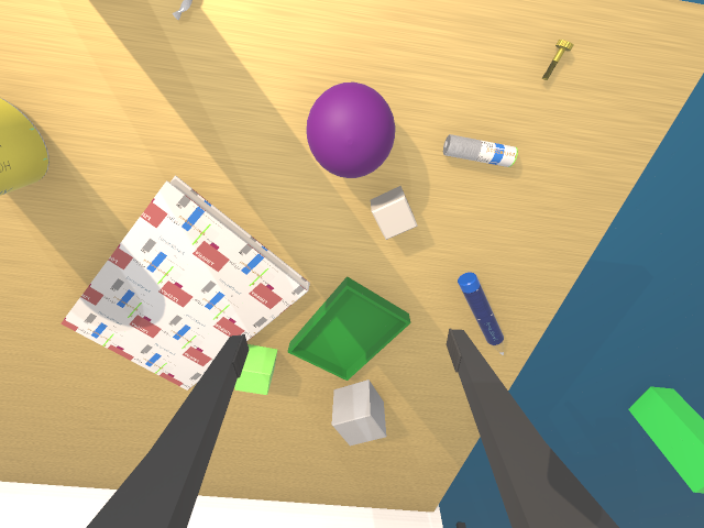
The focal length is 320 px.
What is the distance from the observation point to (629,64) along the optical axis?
0.688 ft

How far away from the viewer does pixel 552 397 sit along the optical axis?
1.768 metres

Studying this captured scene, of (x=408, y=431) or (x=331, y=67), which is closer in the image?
(x=331, y=67)

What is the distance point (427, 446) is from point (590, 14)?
19.08 inches

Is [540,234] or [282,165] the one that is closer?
[282,165]

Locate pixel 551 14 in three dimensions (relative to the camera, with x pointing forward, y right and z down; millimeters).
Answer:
(197, 122, -152)

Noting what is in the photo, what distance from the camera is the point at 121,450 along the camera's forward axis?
0.468 m

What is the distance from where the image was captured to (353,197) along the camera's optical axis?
0.260m

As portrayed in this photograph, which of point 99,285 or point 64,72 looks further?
point 99,285

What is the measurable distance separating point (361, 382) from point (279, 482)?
0.280 meters

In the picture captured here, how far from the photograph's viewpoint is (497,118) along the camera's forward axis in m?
0.228

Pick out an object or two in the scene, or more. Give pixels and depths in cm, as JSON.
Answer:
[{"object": "book", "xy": [183, 287], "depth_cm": 29.2}, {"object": "tray", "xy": [349, 330], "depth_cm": 33.3}, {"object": "ball", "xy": [350, 130], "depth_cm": 18.0}, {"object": "block", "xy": [257, 370], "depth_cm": 32.5}, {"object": "cube", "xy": [393, 212], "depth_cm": 23.8}, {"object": "bolt", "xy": [559, 54], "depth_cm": 20.2}]

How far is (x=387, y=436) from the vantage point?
44.1cm

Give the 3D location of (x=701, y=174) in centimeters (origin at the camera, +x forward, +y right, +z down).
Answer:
(111.2, 120.9, -31.0)

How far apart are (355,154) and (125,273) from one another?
0.773 feet

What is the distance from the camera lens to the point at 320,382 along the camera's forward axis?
38.2 centimetres

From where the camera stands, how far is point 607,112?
0.225m

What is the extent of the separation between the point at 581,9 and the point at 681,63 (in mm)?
80
